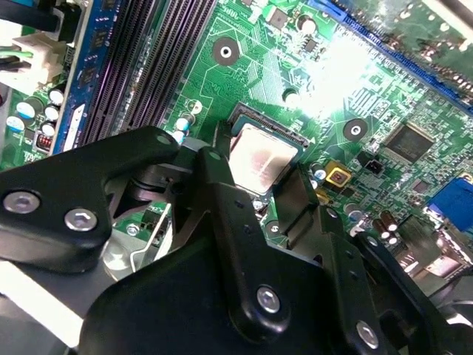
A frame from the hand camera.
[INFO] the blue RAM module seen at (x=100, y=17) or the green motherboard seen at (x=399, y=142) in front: blue RAM module
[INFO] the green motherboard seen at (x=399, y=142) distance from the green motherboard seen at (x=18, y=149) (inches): 8
